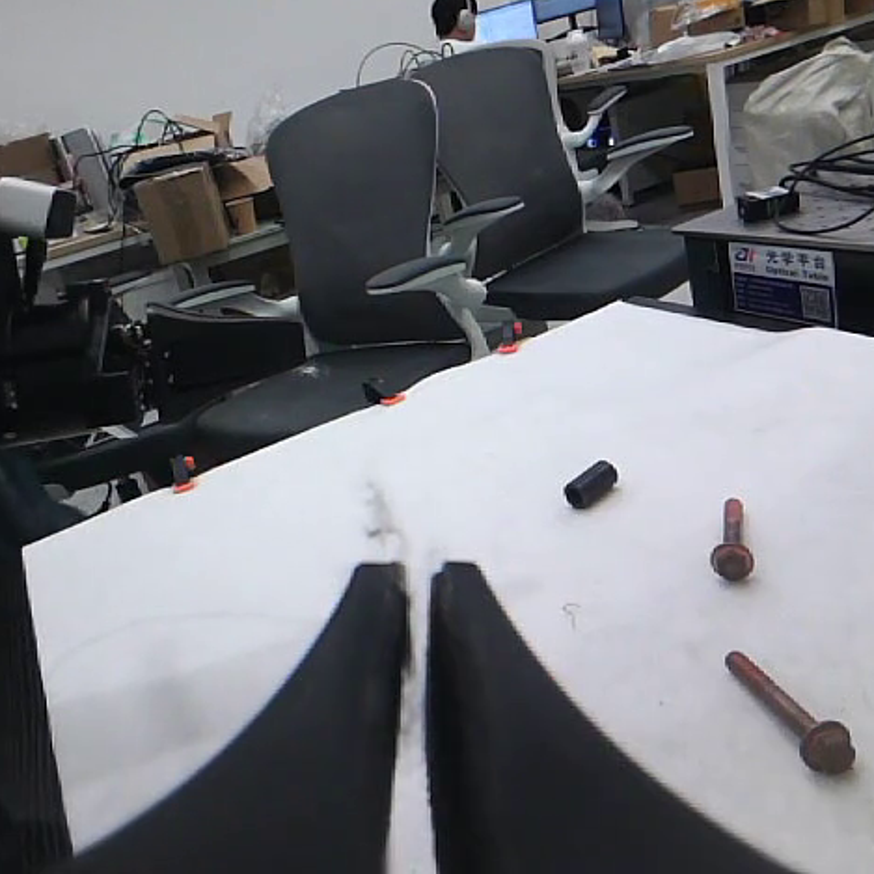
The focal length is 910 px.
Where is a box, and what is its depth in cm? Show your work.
Pixel: (179, 202)
Edge pixels: (171, 174), (198, 255)
Apparent span = √((198 − 171)² + (255 − 174)²) = 85 px
Real span ≈ 20.7 cm
Depth = focal length × real span / apparent span = 910 × 20.7 / 85 = 221.6 cm
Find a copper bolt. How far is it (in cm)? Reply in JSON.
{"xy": [826, 744], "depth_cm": 33.4}
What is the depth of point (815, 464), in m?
0.54
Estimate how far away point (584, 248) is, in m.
2.16
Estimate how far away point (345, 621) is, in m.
0.10
